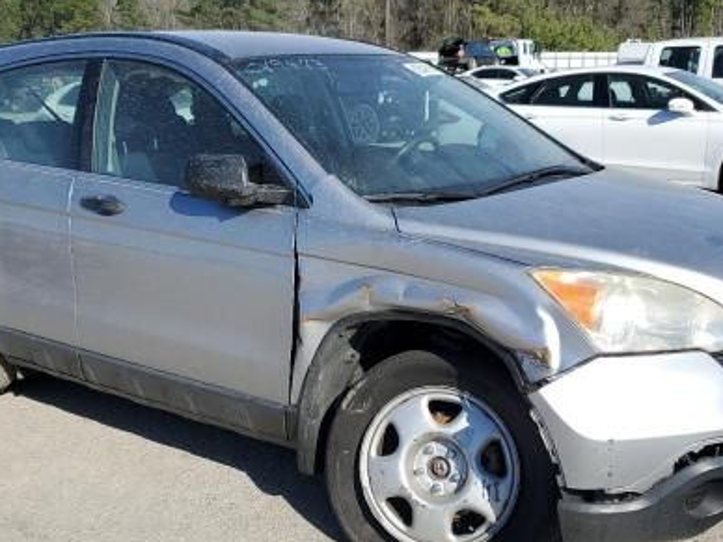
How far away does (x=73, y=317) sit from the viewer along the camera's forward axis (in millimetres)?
4164

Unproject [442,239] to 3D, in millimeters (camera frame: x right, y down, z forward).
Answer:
(254, -99, 3120)

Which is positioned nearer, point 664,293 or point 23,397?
point 664,293

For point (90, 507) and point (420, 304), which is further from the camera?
point (90, 507)

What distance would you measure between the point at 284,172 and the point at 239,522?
1.31 metres

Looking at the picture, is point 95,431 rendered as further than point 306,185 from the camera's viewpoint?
Yes

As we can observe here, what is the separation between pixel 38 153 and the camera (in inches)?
172

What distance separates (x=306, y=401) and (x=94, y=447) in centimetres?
151

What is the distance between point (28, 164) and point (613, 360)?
2.80 m

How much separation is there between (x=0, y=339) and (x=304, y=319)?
1944mm

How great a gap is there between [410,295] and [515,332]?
1.22ft

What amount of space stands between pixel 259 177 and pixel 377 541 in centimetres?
133

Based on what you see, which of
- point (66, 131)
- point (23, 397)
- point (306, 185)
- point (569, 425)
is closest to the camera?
point (569, 425)

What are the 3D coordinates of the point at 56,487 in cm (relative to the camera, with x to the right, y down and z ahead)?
(-125, 88, 403)

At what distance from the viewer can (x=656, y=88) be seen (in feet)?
37.3

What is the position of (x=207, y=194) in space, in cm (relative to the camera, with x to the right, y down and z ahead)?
(-53, -26, 340)

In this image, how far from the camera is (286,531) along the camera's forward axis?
11.8ft

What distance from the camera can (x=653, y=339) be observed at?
283 cm

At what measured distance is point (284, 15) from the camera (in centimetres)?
7573

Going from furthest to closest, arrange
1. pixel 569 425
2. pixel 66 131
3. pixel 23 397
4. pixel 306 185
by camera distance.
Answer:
1. pixel 23 397
2. pixel 66 131
3. pixel 306 185
4. pixel 569 425

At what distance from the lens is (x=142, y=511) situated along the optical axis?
3790 millimetres

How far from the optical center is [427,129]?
4000mm

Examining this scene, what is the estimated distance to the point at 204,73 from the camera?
3.81 metres
